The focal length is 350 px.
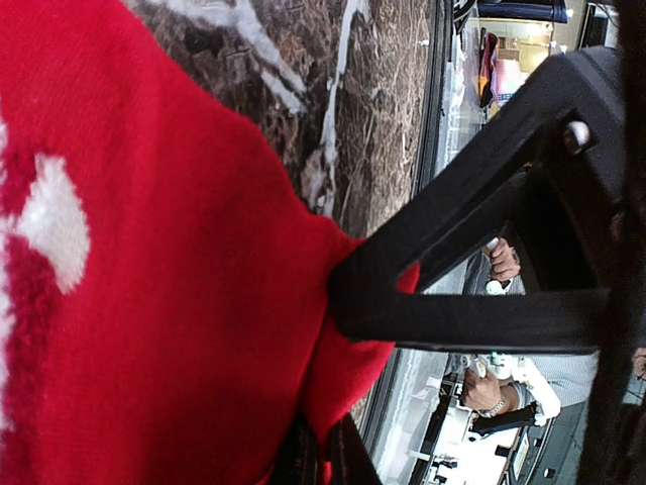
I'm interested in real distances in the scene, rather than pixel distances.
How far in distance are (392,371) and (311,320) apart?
0.14 metres

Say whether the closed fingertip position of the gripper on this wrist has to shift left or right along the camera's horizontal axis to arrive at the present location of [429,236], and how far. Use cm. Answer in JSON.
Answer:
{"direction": "right", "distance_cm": 2.1}

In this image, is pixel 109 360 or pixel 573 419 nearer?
pixel 109 360

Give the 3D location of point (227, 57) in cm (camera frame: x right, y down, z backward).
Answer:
(-1.5, -3.2, -5.3)

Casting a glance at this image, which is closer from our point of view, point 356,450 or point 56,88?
point 56,88

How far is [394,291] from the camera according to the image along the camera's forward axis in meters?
0.07

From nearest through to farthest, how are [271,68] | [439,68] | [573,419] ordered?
[271,68] < [439,68] < [573,419]

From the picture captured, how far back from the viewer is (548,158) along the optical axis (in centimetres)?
6.2

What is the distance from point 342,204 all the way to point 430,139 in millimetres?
129

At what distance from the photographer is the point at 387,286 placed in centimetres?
7.1

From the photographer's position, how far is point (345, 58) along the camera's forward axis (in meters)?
0.09

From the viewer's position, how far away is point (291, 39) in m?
0.07

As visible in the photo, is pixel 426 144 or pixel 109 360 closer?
pixel 109 360

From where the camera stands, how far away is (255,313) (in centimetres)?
6.1

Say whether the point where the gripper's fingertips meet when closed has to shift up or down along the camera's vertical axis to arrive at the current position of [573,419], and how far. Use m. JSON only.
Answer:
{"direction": "down", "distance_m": 1.534}

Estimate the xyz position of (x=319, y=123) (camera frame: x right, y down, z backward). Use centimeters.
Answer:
(0.1, -3.0, -8.3)

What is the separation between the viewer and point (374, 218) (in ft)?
0.42

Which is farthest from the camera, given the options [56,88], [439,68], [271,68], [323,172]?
[439,68]

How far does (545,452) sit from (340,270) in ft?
11.90

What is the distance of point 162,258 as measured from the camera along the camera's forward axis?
40 mm

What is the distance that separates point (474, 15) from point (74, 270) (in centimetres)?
68.6

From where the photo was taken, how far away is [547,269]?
0.288 ft

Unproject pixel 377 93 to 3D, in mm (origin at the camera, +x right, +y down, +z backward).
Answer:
(22, -54, -115)

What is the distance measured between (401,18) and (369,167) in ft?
0.26

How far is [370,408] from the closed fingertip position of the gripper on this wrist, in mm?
94

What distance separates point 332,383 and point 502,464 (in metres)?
3.60

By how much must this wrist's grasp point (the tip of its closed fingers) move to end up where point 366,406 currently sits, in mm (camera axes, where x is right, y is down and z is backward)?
(25, 32, -74)
